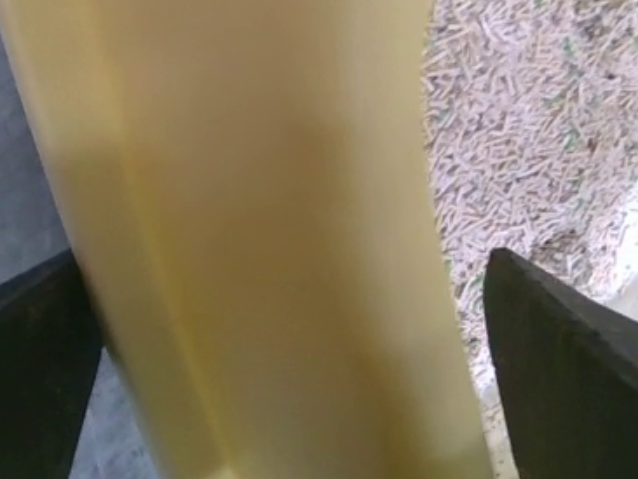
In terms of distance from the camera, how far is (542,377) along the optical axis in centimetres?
11.1

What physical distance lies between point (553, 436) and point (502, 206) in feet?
0.565

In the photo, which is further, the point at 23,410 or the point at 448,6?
the point at 448,6

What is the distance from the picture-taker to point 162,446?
0.124m

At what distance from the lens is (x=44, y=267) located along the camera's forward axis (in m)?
0.124

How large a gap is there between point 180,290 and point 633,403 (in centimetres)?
7.1

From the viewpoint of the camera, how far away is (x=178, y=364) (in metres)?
0.120

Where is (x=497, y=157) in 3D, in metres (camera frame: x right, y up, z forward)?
(0.069, 0.032, 0.261)

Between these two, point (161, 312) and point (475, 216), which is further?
point (475, 216)

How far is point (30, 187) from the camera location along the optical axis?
193 mm

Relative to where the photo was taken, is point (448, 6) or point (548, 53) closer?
point (448, 6)

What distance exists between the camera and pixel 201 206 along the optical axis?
0.363ft

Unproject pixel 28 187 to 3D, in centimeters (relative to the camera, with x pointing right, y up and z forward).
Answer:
(-8.2, 1.5, 19.3)

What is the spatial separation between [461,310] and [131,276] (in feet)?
0.599

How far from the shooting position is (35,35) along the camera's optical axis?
0.338ft

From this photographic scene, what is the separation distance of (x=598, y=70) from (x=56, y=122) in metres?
0.240

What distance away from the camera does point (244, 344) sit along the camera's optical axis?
11.5 centimetres
